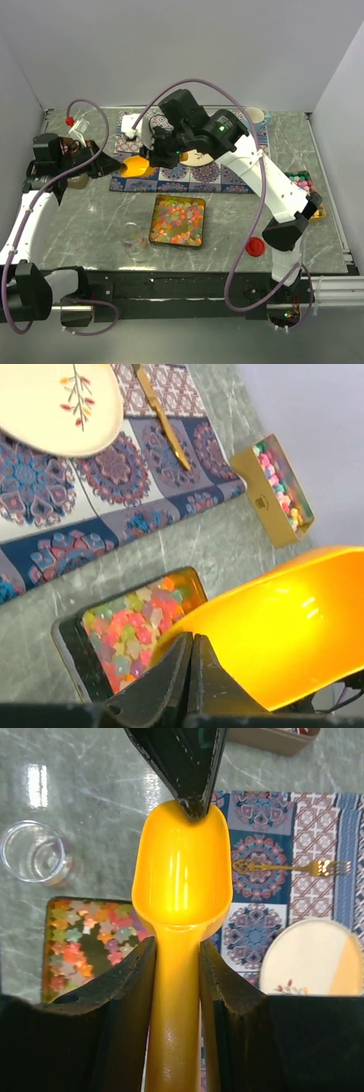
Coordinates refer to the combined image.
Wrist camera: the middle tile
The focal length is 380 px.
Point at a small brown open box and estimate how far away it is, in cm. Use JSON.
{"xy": [273, 494], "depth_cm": 66.0}
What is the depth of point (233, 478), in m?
0.640
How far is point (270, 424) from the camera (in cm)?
82.1
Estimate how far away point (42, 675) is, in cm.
34.7
